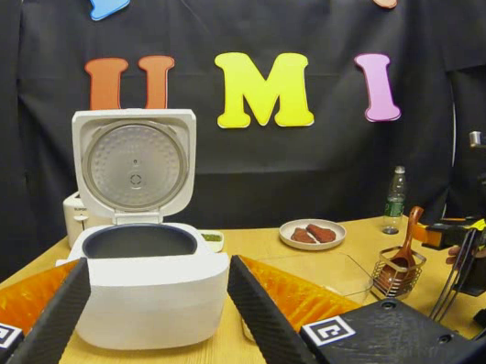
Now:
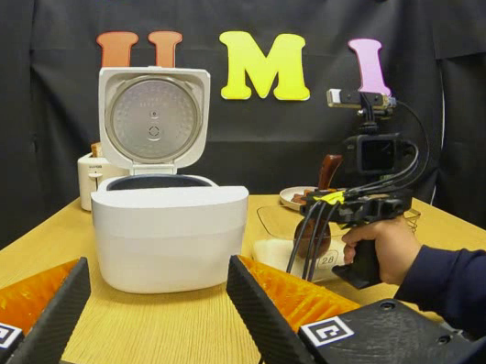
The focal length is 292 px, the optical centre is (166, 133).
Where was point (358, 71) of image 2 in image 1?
[366, 89]
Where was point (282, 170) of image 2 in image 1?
[284, 203]
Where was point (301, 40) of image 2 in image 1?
[303, 59]
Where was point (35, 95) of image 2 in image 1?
[24, 126]
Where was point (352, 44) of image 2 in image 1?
[358, 60]
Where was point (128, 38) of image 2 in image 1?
[118, 64]
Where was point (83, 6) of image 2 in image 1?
[71, 31]
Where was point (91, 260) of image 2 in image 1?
hidden
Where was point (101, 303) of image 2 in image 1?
[78, 355]
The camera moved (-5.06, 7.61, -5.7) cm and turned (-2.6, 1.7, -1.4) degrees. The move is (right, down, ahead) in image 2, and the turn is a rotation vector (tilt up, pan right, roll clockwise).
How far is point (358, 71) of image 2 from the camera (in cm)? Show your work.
In image 1: (366, 89)
Lens distortion: too large to triangulate
Estimated depth ≈ 91.1 cm
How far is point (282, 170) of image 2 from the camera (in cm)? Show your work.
In image 1: (284, 203)
Lens distortion: too large to triangulate
Estimated depth ≈ 98.2 cm
